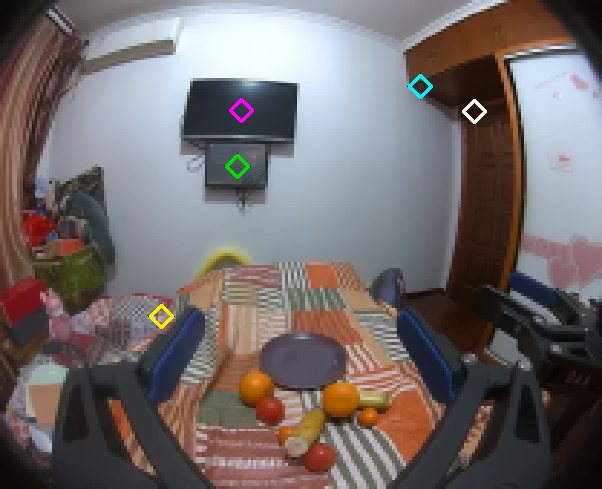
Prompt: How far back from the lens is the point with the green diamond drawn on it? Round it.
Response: about 1.3 m

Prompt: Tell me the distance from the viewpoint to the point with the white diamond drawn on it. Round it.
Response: about 1.5 m

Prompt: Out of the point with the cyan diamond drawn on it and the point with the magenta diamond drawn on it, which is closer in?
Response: the point with the magenta diamond drawn on it

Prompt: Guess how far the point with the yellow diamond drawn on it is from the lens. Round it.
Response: about 0.8 m

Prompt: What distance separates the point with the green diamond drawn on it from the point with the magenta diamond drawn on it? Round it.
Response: about 0.4 m

